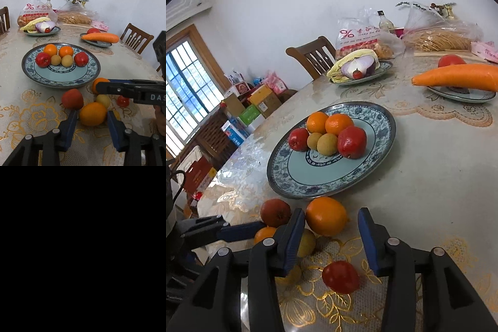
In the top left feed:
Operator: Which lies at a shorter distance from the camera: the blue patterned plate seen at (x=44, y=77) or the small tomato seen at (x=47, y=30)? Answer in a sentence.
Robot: Of the blue patterned plate seen at (x=44, y=77) and the small tomato seen at (x=47, y=30), the lower depth value goes to the blue patterned plate.
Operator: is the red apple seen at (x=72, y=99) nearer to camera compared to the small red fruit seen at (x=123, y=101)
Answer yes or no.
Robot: Yes
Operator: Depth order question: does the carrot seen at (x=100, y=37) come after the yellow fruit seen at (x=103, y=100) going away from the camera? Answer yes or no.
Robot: Yes
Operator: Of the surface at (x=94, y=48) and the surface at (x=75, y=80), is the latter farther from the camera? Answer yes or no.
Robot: No
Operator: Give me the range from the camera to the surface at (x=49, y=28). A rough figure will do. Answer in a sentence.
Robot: The distance from the camera to the surface at (x=49, y=28) is 304mm.
